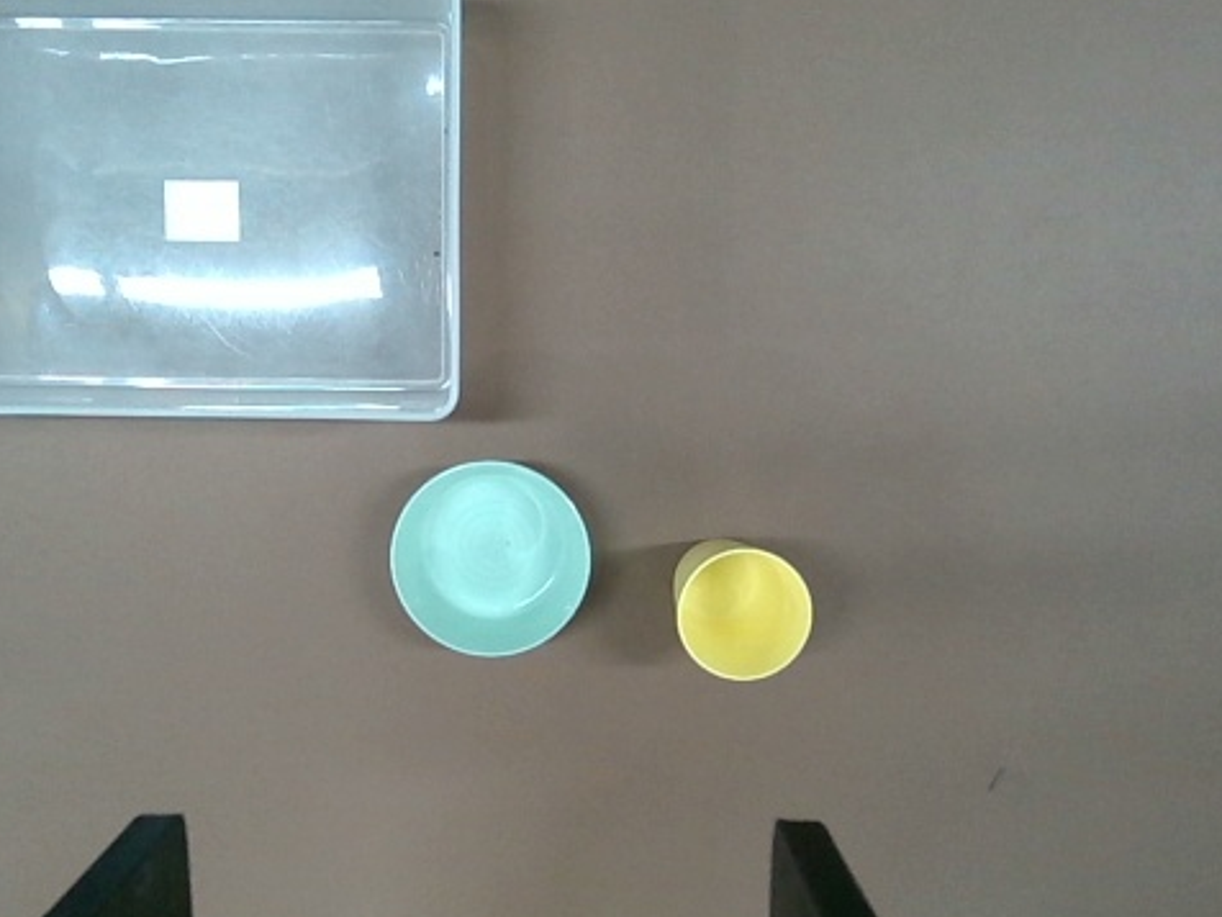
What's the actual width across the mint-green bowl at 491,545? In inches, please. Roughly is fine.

Maybe 5 in.

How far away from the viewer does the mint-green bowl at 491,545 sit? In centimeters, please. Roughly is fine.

64 cm.

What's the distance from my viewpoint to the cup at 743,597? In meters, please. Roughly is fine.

Roughly 0.62 m from the viewpoint.

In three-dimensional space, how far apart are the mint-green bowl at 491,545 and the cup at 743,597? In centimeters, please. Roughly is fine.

Approximately 16 cm.

